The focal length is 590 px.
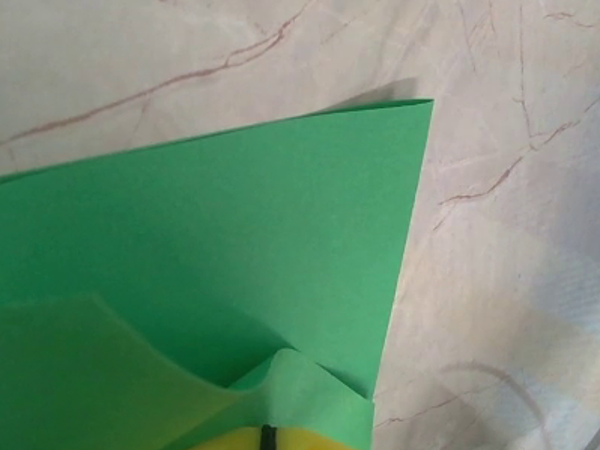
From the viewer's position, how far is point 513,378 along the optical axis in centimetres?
18.4

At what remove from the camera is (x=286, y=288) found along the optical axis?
82 mm

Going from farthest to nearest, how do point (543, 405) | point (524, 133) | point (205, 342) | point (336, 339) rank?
point (543, 405), point (524, 133), point (336, 339), point (205, 342)

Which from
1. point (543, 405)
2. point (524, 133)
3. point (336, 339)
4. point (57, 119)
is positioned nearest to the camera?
point (57, 119)

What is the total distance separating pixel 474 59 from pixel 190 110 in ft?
0.18

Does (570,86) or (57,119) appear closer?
(57,119)

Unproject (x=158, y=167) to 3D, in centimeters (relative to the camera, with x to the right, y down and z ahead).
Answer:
(-1.5, -0.6, 6.0)

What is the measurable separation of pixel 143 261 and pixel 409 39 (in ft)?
0.16

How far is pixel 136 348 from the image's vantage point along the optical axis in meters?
0.07

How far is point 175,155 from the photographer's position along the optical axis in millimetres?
61

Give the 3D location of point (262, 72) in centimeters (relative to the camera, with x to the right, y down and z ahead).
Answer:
(-0.4, -1.7, 6.6)

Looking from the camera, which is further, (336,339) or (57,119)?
(336,339)

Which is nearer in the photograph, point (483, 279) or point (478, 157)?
point (478, 157)

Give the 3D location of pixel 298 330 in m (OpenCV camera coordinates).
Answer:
(0.000, 0.016, 0.088)

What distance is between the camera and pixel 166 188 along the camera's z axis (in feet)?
0.20

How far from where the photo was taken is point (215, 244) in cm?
6.9

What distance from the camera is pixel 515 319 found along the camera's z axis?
0.16 metres

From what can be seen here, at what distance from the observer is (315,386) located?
0.313 ft

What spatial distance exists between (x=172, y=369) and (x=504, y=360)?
125mm

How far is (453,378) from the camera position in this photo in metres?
0.15

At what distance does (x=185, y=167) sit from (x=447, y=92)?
5.1cm
